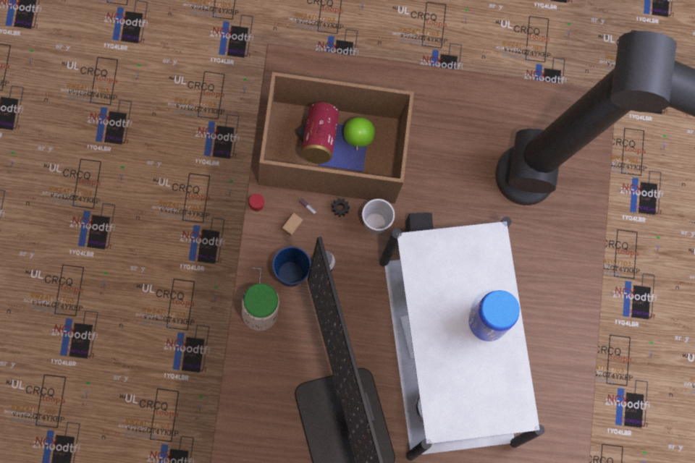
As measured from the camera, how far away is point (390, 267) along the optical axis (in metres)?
3.115

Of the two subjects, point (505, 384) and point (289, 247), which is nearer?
point (505, 384)

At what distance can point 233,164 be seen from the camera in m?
3.957

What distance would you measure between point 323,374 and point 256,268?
0.880ft

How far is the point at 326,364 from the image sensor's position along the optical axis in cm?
306.0

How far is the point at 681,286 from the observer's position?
397.0 cm

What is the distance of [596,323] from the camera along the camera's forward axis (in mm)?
3126

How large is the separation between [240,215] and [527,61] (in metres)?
0.926

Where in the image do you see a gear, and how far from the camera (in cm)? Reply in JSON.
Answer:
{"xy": [340, 203], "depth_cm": 313.3}

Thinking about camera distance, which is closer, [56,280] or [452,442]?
[452,442]

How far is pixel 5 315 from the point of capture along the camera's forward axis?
12.504ft

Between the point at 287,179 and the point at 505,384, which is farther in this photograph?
the point at 287,179

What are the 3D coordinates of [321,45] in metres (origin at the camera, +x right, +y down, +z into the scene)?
(-0.072, -0.521, 4.059)

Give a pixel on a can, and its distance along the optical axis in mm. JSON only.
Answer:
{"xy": [320, 133], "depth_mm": 3050}

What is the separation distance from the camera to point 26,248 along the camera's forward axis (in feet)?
12.658

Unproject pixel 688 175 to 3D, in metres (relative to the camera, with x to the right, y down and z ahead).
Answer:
(0.953, -0.157, 4.049)

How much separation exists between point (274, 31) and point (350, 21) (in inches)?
8.55

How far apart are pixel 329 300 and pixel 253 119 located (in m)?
1.391

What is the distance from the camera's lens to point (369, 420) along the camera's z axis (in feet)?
8.445
